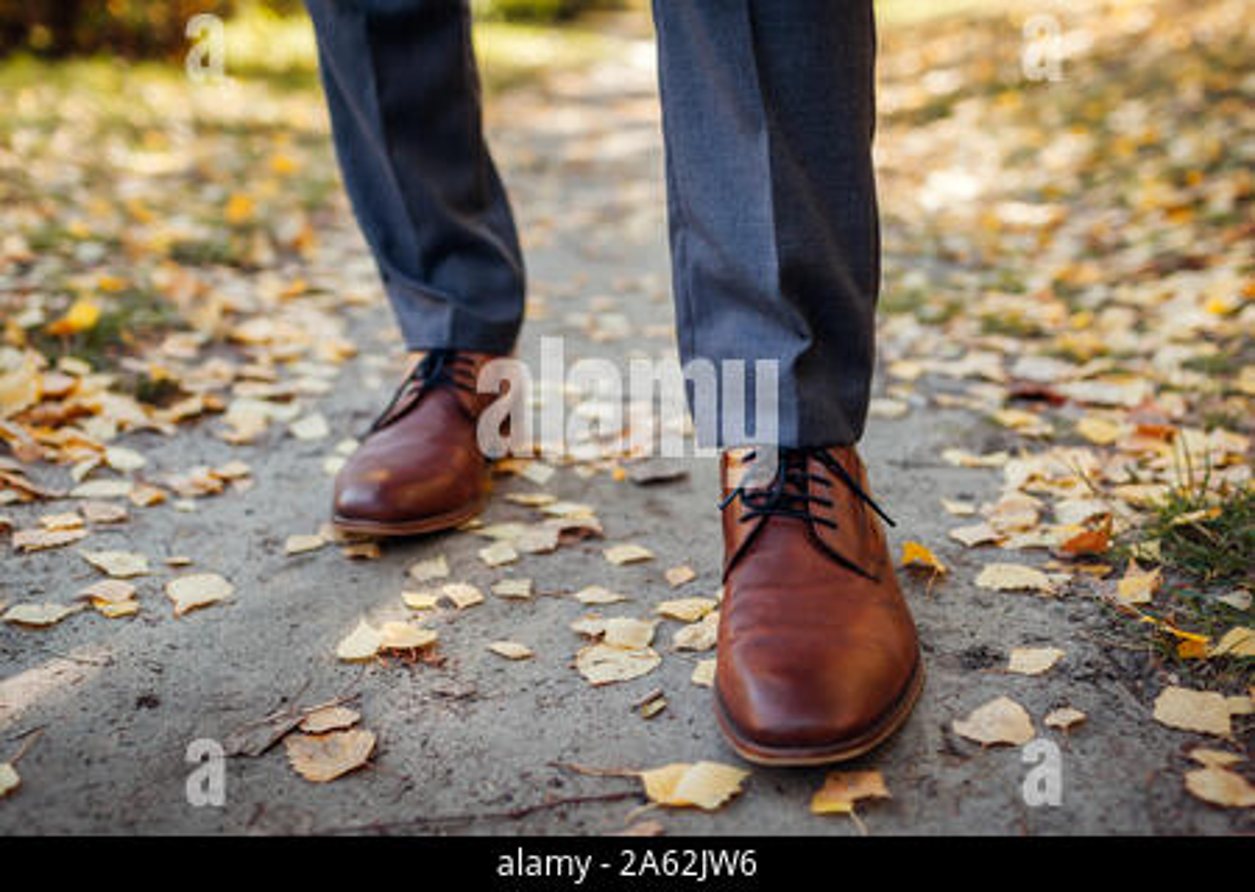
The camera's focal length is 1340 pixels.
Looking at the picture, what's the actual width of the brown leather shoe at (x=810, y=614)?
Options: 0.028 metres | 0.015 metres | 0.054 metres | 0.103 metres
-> 0.103 metres
